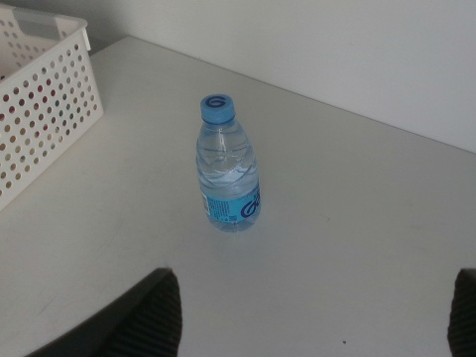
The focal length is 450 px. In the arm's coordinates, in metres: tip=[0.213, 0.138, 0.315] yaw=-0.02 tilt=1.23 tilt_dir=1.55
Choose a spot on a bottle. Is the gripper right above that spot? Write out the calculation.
Bottle: at (225, 158)
Where the gripper would land: below the image
Offset right in the image ≈ -0.076 m
Offset up in the image ≈ 0.287 m
Image right, in the arm's axes = (cos(yaw), sin(yaw)) = (cos(-0.02), sin(-0.02)) = (1.000, -0.020)
Image up, in the arm's axes = (-sin(yaw), cos(yaw)) = (0.020, 1.000)
Move = offset right · image right + offset up · image up = -0.076 · (1.000, -0.020) + 0.287 · (0.020, 1.000) = (-0.070, 0.289) m
Goal = tip + move = (0.213, 0.138) + (-0.070, 0.289) = (0.143, 0.427) m
Length of the move = √((-0.070)² + 0.289²) = 0.297 m
Lined up (within 0.02 m)? 0.297 ≥ 0.02, so no
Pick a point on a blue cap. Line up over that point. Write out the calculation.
Blue cap: at (216, 104)
Where the gripper would land: below the image
Offset right in the image ≈ -0.082 m
Offset up in the image ≈ 0.304 m
Image right, in the arm's axes = (cos(yaw), sin(yaw)) = (cos(-0.02), sin(-0.02)) = (1.000, -0.020)
Image up, in the arm's axes = (-sin(yaw), cos(yaw)) = (0.020, 1.000)
Move = offset right · image right + offset up · image up = -0.082 · (1.000, -0.020) + 0.304 · (0.020, 1.000) = (-0.076, 0.306) m
Goal = tip + move = (0.213, 0.138) + (-0.076, 0.306) = (0.137, 0.444) m
Length of the move = √((-0.076)² + 0.306²) = 0.315 m
Already lined up (within 0.02 m)? 0.315 ≥ 0.02, so no
